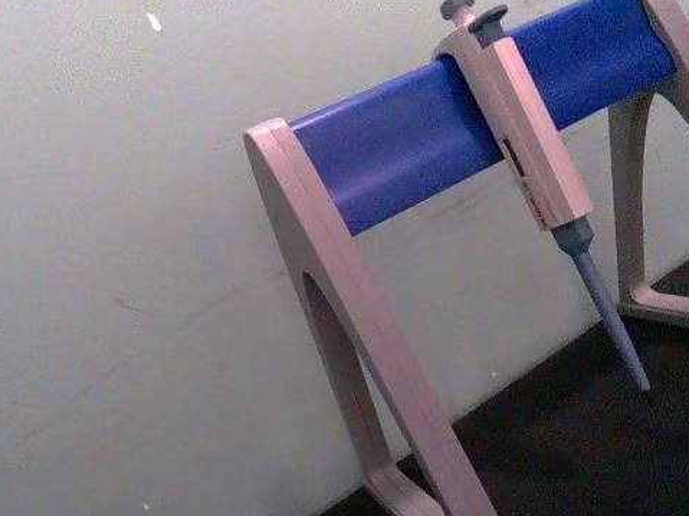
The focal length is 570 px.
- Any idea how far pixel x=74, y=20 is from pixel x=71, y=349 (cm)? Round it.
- Around 20 centimeters.
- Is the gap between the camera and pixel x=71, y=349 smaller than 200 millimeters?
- no
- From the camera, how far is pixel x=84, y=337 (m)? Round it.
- Around 0.36 meters.
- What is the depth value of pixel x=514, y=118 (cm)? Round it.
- Estimated at 20 centimeters.
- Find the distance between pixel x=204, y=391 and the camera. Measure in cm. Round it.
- The depth is 39 centimeters.
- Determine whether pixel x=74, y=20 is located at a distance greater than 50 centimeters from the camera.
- no
